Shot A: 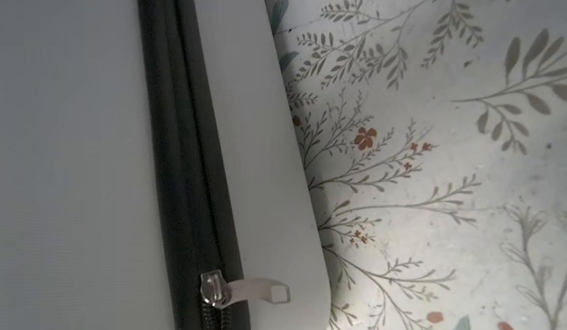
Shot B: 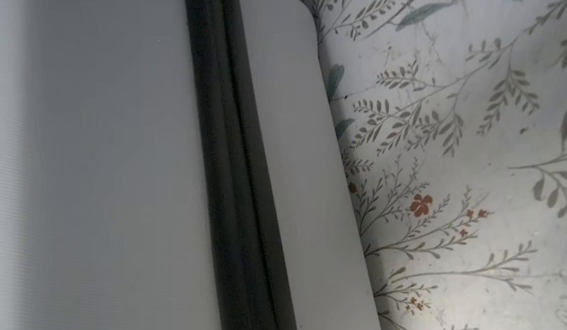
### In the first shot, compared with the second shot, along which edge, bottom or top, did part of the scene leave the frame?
top

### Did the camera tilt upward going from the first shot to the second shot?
yes

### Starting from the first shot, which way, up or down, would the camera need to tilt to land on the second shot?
up

